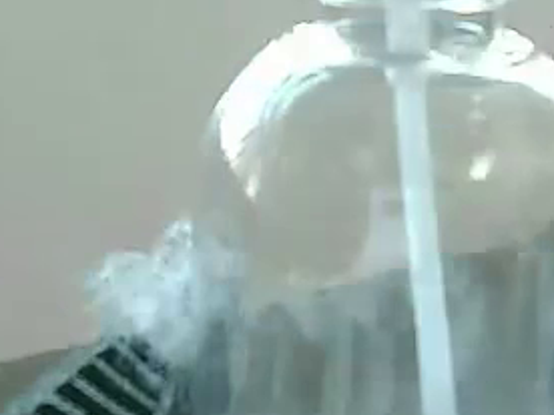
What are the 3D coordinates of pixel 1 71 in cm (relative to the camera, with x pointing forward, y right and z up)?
(44.2, -13.6, 6.7)

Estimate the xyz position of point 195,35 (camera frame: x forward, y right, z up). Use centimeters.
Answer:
(47.5, -4.3, 9.1)

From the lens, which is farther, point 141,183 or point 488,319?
point 141,183

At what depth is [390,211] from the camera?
0.330 feet

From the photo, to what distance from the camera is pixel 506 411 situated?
0.100 m

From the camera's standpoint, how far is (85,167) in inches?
18.64

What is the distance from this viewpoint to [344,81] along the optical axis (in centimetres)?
10.2

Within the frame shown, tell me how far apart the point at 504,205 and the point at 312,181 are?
0.021 metres

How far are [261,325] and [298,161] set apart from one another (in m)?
0.021

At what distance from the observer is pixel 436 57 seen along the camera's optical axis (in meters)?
0.101

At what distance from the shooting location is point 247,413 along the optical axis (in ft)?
0.370

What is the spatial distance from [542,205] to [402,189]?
0.61 inches

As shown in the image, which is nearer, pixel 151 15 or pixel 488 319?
pixel 488 319

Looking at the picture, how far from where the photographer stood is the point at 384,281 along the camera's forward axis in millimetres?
102

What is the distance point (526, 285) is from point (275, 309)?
0.029 m

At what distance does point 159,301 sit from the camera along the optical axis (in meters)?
0.116

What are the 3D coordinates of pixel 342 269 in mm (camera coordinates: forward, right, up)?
(102, 7, -7)

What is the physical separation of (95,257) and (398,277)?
15.94 inches

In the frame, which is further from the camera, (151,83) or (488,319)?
(151,83)

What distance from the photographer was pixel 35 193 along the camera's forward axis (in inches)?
18.40
